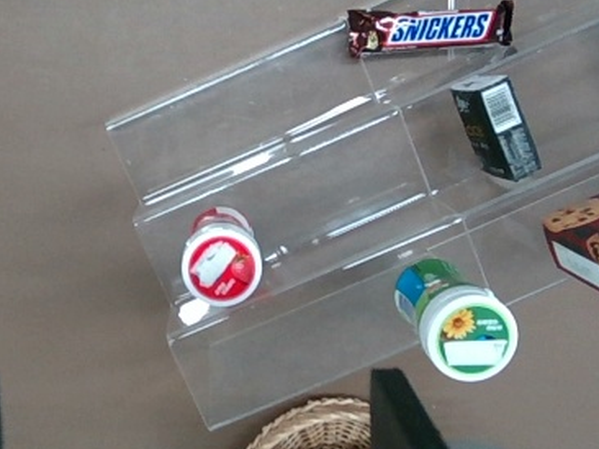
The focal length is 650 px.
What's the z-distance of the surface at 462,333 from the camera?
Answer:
36.3 cm
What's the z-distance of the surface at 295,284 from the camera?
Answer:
56.1 cm
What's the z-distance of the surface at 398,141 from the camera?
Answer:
59.5 cm
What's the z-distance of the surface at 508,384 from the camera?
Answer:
65.8 cm
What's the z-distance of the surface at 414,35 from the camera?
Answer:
53.6 cm
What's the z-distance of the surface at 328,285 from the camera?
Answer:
57.3 cm
